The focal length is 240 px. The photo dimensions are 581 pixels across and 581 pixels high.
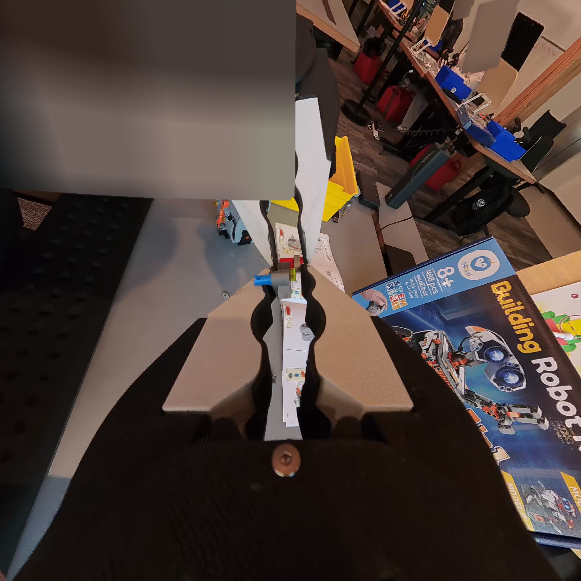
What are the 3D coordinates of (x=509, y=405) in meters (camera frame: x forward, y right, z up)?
(0.269, 0.242, -0.128)

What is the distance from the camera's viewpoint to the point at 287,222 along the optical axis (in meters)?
0.510

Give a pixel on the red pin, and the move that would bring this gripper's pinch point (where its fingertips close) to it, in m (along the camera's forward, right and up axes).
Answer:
(287, 260), offset (-0.004, 0.000, 0.005)

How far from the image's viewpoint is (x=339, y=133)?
8.200 ft

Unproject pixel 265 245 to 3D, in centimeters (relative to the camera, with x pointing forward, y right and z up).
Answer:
(15.4, -1.6, 2.8)

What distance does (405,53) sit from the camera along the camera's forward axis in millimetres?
2769

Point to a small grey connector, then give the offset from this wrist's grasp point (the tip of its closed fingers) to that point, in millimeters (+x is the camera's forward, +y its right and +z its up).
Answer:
(281, 280), offset (-41, -3, -8)

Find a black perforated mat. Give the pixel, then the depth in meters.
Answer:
(63, 283), 0.276 meters

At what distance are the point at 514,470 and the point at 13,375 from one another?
0.501m

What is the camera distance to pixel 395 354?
7.9 cm

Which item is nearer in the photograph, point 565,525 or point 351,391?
point 351,391

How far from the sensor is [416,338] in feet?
1.165

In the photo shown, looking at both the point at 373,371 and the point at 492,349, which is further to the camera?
the point at 492,349

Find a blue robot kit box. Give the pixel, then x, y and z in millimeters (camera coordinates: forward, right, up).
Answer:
[471,346], at (309, 230, -70)

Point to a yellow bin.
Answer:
(341, 176)

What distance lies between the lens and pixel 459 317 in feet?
1.078

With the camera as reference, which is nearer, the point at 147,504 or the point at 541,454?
the point at 147,504

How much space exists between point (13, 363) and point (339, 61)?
16.825 ft

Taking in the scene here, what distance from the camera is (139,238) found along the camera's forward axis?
1.183ft

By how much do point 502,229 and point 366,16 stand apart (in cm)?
389.8

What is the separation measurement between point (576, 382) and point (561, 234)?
6.260 m

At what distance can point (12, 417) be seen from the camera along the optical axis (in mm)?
213

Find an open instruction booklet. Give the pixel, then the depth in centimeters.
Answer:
[293,346], 37.6 centimeters
